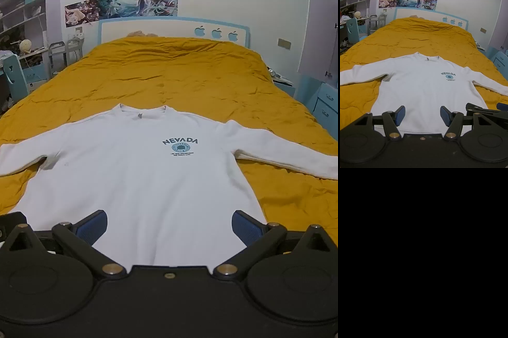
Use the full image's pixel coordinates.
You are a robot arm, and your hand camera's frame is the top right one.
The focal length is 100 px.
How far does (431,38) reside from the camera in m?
1.136

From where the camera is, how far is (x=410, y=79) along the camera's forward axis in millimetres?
444

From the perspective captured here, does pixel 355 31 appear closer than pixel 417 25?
Yes

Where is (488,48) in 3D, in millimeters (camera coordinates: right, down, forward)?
(1576, -867, 1851)

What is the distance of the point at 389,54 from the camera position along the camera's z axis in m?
0.598

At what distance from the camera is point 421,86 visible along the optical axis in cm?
42.3

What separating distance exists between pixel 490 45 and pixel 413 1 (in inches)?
70.14

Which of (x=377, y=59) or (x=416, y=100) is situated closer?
(x=416, y=100)

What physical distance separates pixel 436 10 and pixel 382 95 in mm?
1977

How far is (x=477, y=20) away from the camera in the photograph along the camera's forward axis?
1.513 m

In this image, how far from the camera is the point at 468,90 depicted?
0.465 metres

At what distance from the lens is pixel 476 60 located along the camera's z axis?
841 mm

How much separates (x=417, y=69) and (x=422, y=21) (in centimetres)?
133.7

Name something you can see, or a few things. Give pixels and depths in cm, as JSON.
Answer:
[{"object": "headboard", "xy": [431, 14], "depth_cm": 155.4}, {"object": "white sweatshirt", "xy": [420, 82], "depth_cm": 43.9}]

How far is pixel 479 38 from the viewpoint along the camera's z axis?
1776 mm

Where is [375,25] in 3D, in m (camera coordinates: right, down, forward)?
(-1.012, -1.208, 1.538)

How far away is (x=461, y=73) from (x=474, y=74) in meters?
0.112

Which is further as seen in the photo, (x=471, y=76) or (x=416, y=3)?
(x=416, y=3)
